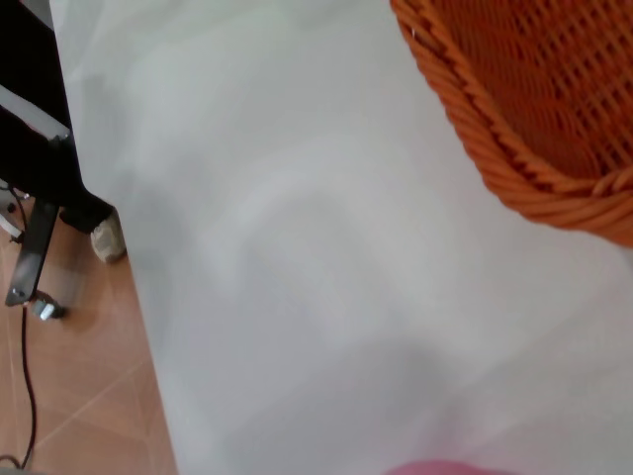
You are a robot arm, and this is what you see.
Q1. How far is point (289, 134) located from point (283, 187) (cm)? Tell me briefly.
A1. The distance from point (289, 134) to point (283, 187) is 4.0 centimeters.

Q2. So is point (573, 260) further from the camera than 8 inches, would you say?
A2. Yep

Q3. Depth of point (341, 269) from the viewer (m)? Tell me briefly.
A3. From the lens, point (341, 269) is about 0.322 meters away.

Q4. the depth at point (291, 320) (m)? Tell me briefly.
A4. The depth of point (291, 320) is 0.327 meters.

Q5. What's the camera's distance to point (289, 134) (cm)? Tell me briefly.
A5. Seen from the camera, point (289, 134) lies at a depth of 38.7 centimeters.

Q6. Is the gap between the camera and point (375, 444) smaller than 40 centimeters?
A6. Yep

